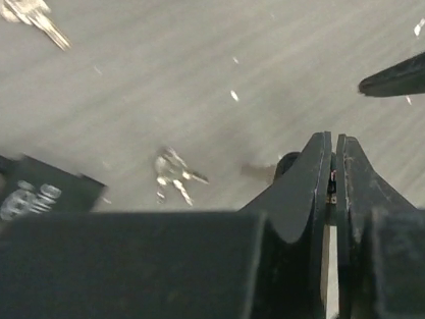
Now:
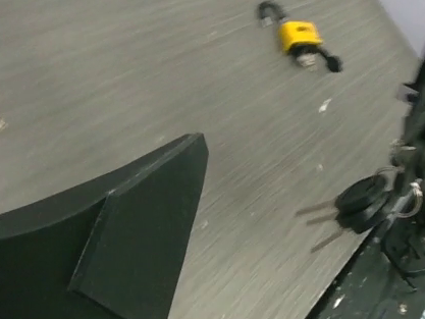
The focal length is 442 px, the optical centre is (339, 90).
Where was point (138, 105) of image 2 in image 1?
[211, 20]
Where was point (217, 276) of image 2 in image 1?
hidden
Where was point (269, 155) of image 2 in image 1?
[354, 83]
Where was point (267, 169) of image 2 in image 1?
[351, 100]
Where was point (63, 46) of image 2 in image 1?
out of view
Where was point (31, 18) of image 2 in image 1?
out of view
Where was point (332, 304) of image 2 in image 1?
hidden
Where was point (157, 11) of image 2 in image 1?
out of view
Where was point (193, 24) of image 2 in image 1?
out of view
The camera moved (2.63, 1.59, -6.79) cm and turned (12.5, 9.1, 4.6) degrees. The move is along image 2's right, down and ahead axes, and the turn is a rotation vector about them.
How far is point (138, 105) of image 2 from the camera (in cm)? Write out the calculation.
Match in image 1: (211, 20)
Lens distortion: small
Without the rotation = (211, 20) rotated by (-12.5, -9.1, -4.6) degrees = (130, 130)
Disparity in y = 130 - 105 = 25 px
Pixels from centre = 130 - 90 = 40 px
Depth = (focal length · move down - pixels from centre · move ahead) / disparity = (442 · 1.59 - 40 · (-6.79)) / 25 = (702.78 - (-271.6)) / 25 = 974.38 / 25 = 39.0 cm
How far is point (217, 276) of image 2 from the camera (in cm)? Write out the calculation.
Match in image 1: hidden, so can't triangulate
Depth ≈ 37.8 cm
